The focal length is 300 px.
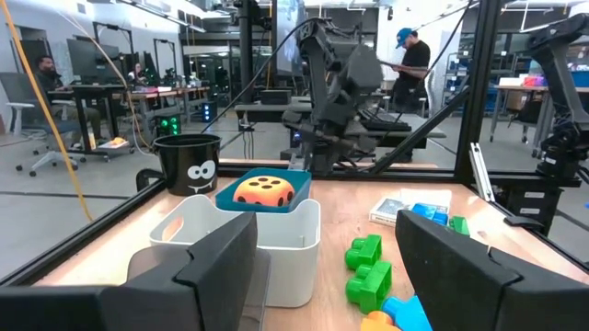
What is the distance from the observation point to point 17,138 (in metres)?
3.60

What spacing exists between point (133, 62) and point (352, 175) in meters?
4.09

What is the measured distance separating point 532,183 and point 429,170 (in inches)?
9.51

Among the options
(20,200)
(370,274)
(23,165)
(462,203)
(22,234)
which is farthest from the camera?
(23,165)

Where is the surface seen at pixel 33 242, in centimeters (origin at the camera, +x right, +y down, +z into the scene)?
(-172.5, 48.0, 193.5)

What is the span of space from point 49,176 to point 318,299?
3746 mm

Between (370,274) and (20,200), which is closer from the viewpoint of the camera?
(370,274)

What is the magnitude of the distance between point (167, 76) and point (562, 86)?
450.7cm

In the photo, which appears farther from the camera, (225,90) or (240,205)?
(225,90)

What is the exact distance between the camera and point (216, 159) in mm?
607

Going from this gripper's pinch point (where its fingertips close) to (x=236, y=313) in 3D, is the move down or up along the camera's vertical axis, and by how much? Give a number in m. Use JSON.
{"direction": "down", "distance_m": 0.021}

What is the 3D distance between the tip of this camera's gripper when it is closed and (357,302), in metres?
0.27

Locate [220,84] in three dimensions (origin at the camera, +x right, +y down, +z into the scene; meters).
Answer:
(-1.153, -1.285, 4.500)

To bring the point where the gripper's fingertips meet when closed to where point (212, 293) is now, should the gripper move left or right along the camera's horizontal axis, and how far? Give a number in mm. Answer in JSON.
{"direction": "left", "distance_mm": 29}

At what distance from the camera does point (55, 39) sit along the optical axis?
3.71 m

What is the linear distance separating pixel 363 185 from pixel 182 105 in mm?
4188

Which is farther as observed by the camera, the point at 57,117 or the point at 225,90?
the point at 225,90

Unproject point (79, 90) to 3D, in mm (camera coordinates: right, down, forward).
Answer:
(-2508, -908, 3410)

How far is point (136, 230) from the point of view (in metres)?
0.50

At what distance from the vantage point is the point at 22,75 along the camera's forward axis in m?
3.41

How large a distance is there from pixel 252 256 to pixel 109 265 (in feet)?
1.34

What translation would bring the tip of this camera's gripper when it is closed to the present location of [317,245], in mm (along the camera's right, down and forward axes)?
(12, 60, 203)

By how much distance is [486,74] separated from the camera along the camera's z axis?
26.37 inches

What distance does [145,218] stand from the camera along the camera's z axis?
54.5 cm

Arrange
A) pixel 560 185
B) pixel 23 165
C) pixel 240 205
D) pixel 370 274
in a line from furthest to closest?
pixel 23 165, pixel 560 185, pixel 240 205, pixel 370 274

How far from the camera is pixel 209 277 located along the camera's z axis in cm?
6.5

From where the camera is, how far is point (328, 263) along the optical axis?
42.2 cm
